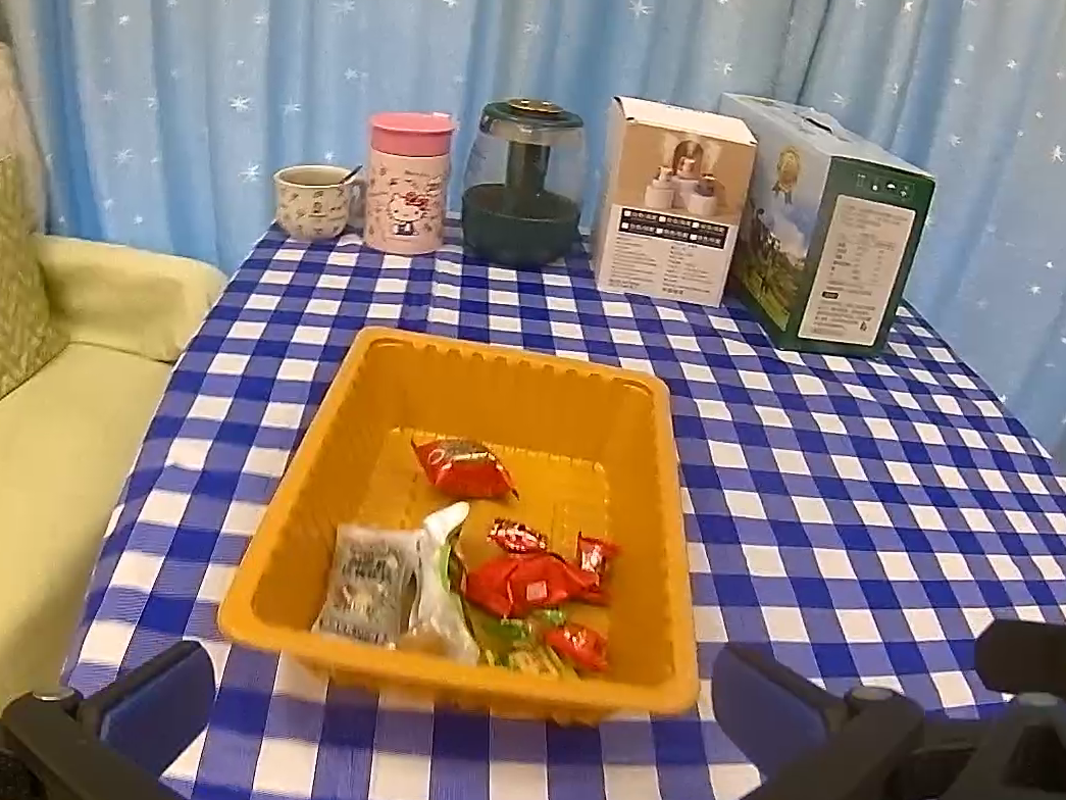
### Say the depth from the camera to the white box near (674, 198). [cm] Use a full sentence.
The white box near (674, 198) sits 69.3 cm from the camera.

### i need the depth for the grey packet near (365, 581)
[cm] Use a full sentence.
In this image, the depth of the grey packet near (365, 581) is roughly 39.7 cm.

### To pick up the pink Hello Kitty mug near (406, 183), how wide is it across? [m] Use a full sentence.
To fit around the pink Hello Kitty mug near (406, 183), the fingers should spread 0.082 m.

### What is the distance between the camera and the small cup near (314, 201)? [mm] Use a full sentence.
The camera sees the small cup near (314, 201) at a depth of 754 mm.

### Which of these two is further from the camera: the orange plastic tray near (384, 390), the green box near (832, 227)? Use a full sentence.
Of the orange plastic tray near (384, 390) and the green box near (832, 227), the more remote from the camera is the green box.

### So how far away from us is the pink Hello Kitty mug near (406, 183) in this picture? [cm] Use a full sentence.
From the viewpoint of this photo, the pink Hello Kitty mug near (406, 183) is 74.0 cm away.

